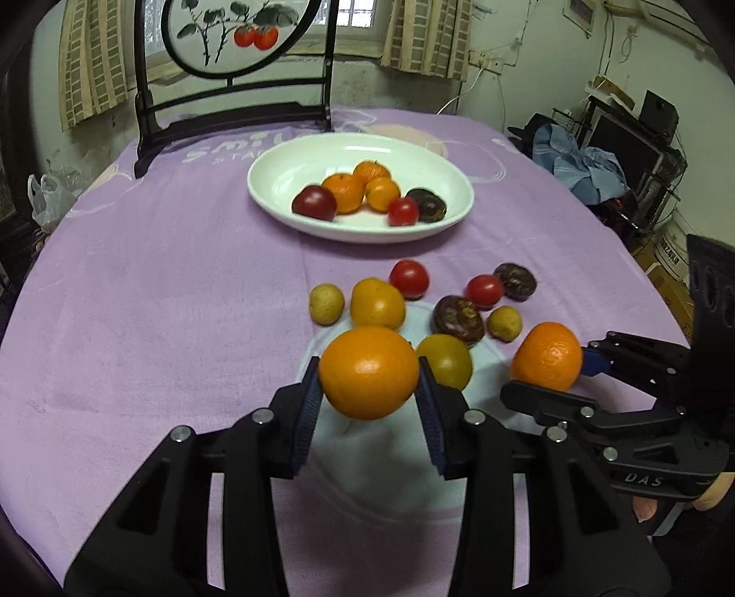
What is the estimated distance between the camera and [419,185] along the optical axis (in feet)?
1.123

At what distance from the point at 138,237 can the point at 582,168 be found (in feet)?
4.329

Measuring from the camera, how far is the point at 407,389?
99mm

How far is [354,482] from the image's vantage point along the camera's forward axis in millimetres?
129

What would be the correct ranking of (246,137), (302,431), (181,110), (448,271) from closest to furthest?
1. (302,431)
2. (448,271)
3. (246,137)
4. (181,110)

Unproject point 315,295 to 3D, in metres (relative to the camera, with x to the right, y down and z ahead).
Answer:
(-0.035, 0.003, 0.189)

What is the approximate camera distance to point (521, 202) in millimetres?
353

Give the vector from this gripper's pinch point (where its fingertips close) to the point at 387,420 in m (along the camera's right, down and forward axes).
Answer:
(0.012, 0.043, 0.027)

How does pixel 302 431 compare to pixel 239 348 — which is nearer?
pixel 302 431

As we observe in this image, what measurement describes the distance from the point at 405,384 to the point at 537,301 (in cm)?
20.5

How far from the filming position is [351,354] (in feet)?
0.320

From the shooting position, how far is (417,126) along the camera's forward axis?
19.06 inches

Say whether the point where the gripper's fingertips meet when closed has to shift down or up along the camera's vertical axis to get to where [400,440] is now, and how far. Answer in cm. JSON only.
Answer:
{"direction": "down", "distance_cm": 5.3}

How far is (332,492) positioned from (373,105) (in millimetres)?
1216

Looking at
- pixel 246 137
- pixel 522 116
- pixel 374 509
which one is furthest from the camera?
pixel 522 116

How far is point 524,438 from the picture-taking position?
69 mm

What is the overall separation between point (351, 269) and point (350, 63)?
102.2 cm

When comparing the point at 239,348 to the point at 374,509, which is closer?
the point at 374,509

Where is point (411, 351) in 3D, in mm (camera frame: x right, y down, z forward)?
(17, 23, 106)

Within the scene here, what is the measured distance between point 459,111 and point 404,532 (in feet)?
4.483

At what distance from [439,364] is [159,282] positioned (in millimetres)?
231

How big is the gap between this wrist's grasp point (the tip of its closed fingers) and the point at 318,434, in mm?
57

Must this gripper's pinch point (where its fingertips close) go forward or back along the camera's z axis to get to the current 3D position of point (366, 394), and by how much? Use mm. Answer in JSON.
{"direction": "back", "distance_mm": 38}

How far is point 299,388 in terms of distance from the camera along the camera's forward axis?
94mm

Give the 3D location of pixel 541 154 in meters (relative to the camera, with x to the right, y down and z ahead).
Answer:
(0.718, -0.564, 0.903)

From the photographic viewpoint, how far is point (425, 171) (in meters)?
0.360

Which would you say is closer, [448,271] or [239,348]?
[239,348]
